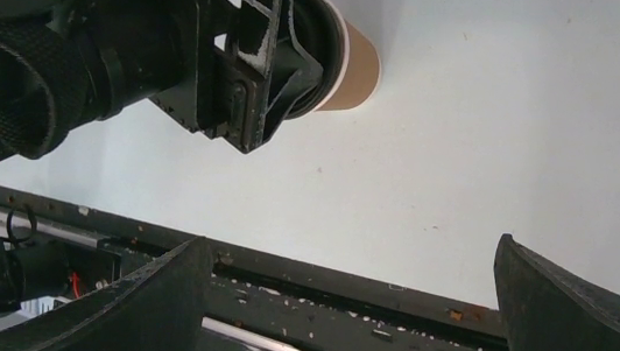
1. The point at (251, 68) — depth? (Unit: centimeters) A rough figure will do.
The camera is 25cm from the point at (251, 68).
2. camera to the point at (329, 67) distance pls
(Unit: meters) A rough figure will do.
Close to 0.33m.
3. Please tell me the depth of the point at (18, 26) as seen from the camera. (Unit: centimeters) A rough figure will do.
Roughly 14cm from the viewpoint.
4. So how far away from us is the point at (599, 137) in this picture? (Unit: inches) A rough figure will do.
The depth is 13in.
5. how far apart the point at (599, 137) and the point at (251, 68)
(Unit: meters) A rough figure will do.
0.25m
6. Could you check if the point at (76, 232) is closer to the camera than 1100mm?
yep
